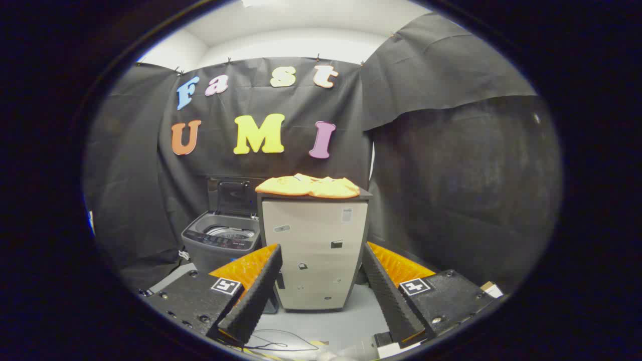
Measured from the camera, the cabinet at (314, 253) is 521 mm away.
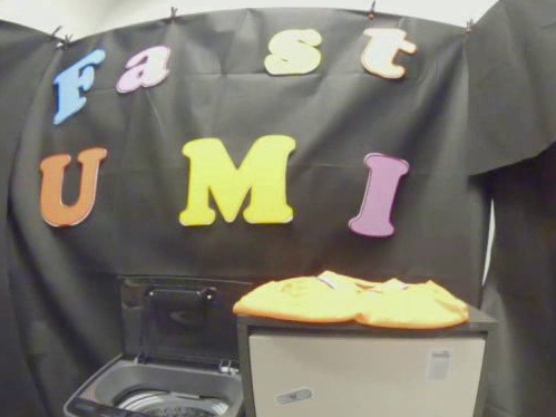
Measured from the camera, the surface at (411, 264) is 1060 mm away.
